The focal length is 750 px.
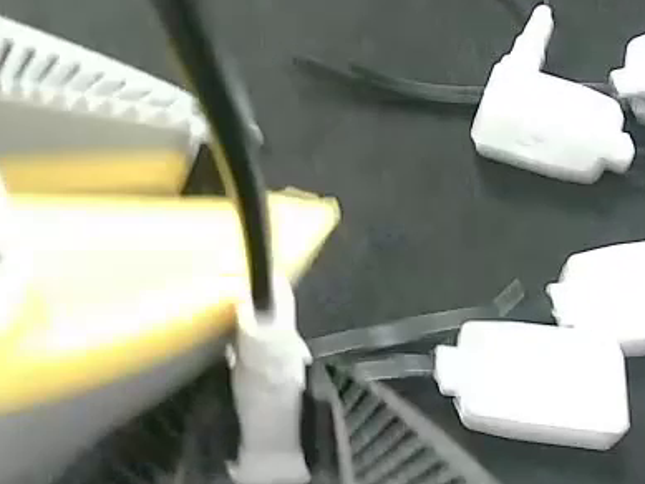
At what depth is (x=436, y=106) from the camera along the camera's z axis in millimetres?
314

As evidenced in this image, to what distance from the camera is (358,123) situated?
0.311 m

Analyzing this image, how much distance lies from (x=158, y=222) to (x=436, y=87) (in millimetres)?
231

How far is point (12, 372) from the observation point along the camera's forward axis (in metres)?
0.075

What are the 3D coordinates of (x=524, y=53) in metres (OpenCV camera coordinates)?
(0.077, -0.071, 0.290)

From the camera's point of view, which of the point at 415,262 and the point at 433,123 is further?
the point at 433,123

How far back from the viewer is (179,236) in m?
0.106

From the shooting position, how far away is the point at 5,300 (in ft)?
0.244

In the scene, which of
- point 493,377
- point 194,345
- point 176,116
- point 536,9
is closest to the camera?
point 194,345

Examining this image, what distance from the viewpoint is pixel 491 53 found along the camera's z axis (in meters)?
0.328

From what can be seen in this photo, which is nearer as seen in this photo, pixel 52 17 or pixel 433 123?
pixel 433 123

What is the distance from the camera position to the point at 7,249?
7.9cm

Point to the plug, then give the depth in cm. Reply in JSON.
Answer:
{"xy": [266, 375], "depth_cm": 11.5}

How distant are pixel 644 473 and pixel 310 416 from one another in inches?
6.30

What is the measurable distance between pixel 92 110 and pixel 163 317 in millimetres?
44

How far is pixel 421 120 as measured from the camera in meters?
0.311

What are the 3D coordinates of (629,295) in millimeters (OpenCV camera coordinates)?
(101, 18, 249)

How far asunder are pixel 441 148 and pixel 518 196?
3.6 centimetres
